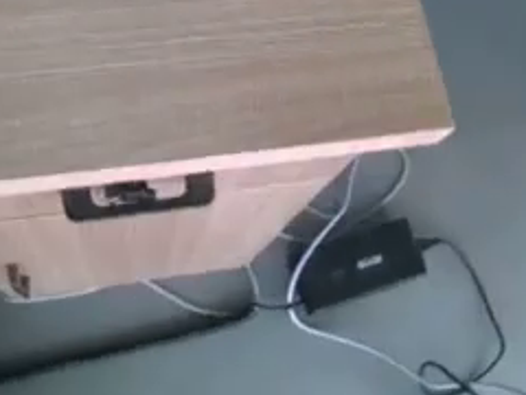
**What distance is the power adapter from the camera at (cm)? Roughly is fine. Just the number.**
113

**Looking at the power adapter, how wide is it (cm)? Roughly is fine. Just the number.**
10

